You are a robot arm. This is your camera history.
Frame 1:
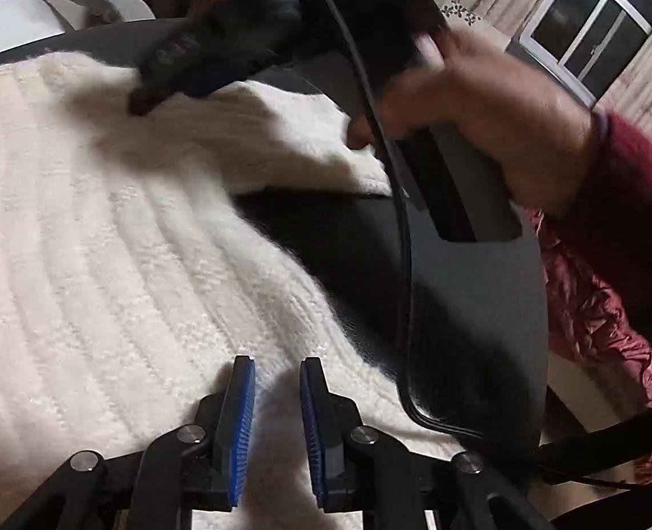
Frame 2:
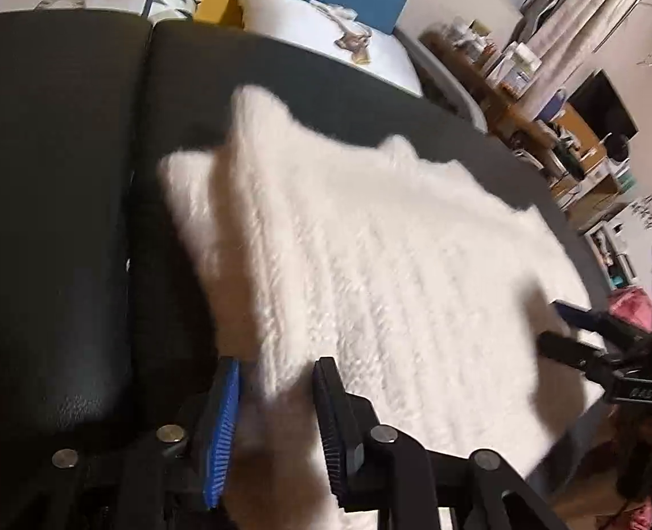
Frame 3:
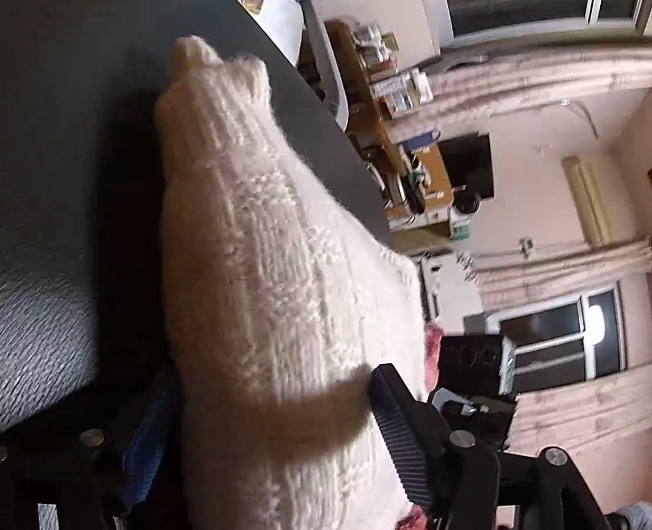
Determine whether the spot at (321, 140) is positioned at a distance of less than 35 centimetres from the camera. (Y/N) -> N
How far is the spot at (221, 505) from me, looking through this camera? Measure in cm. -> 9 centimetres
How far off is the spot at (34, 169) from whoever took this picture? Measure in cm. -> 9 centimetres
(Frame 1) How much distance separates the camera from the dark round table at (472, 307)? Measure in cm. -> 21 centimetres
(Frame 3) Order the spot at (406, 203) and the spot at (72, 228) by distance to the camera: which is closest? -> the spot at (72, 228)
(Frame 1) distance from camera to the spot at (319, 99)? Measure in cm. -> 27 centimetres
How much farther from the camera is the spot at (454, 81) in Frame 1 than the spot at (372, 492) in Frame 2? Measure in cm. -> 4 centimetres
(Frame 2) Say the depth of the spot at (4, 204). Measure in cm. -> 13 centimetres
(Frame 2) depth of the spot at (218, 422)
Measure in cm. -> 7 centimetres
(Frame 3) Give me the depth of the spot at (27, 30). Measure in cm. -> 8 centimetres
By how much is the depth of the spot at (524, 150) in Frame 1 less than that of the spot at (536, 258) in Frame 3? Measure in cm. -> 265 centimetres
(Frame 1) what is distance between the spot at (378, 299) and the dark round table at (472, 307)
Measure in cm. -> 8 centimetres
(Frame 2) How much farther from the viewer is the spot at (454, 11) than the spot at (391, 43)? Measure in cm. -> 22 centimetres
